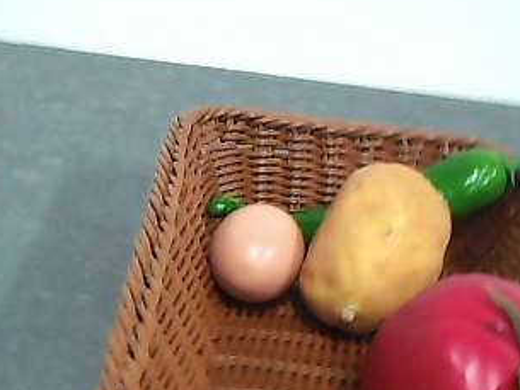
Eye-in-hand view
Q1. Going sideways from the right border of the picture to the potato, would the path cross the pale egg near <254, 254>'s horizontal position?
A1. No

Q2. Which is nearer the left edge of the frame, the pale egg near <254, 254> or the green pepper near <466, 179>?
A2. The pale egg

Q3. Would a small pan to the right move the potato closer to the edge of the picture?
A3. No

